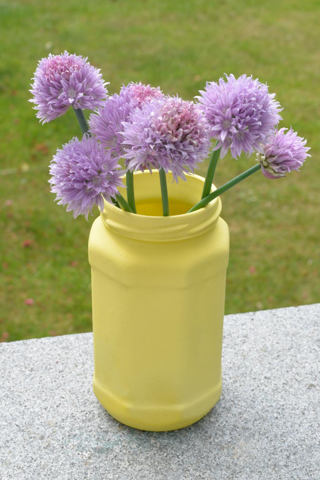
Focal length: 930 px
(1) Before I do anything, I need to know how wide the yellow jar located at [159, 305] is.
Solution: 3.0 inches
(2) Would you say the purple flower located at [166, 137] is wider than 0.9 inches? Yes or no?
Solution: Yes
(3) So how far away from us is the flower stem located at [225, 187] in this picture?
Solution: 20.2 inches
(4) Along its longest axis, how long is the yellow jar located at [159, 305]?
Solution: 5.9 inches
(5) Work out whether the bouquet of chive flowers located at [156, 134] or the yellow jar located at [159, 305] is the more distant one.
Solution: The yellow jar
